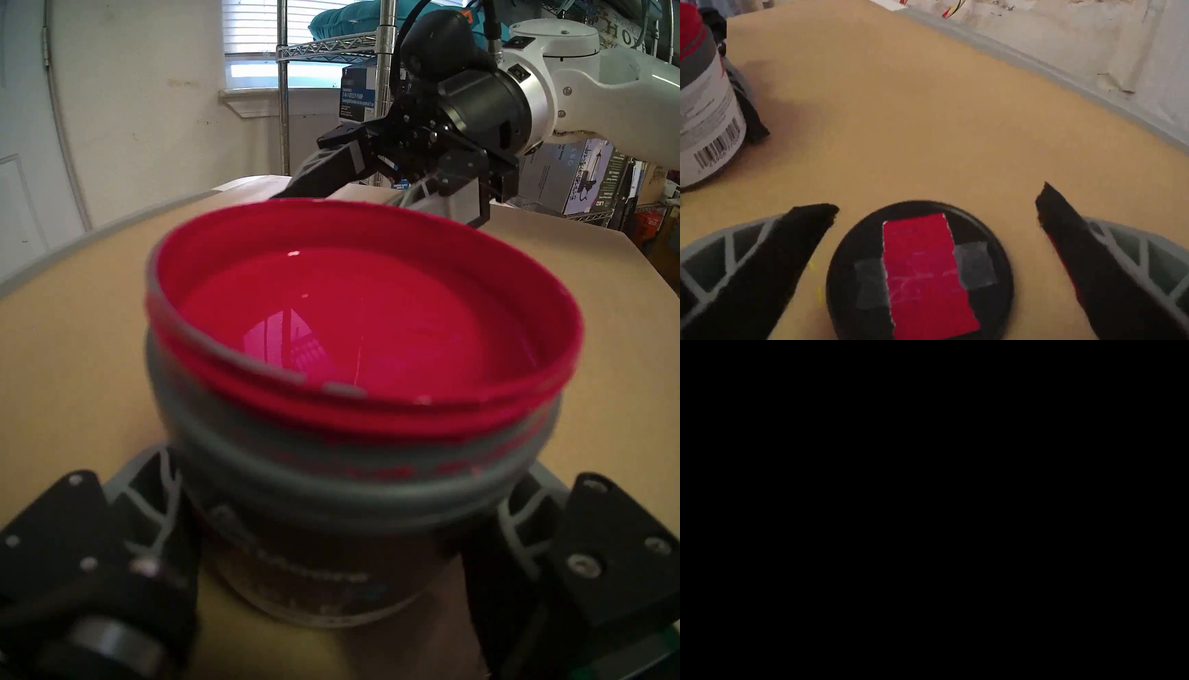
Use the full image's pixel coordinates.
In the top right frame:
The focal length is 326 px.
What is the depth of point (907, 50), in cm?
30.2
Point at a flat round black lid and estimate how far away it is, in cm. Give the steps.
Pixel: (921, 291)
Edges: (828, 272), (1009, 313)
Size in pixels = √((1009 − 828)² + (313 − 272)²) = 186 px
Actual size ≈ 7.1 cm
Distance = focal length × actual size / size in pixels = 326 × 7.1 / 186 = 12.4 cm
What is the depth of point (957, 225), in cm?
14.1
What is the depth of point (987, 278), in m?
0.122
